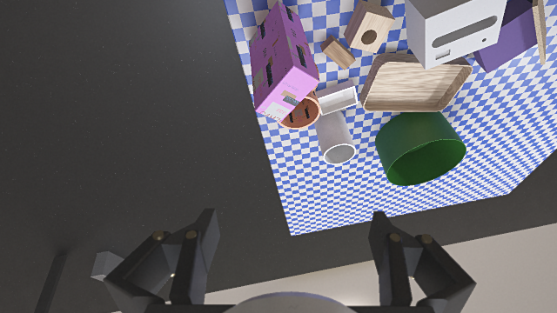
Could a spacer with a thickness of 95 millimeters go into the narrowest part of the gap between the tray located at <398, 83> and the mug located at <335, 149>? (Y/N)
N.
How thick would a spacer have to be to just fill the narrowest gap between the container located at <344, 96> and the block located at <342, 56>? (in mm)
44
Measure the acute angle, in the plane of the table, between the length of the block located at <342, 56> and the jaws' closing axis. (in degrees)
43
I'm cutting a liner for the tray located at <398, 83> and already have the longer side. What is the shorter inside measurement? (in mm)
121
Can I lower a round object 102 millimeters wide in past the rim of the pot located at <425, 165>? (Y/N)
Y.
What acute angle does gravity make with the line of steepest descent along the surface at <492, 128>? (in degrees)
90
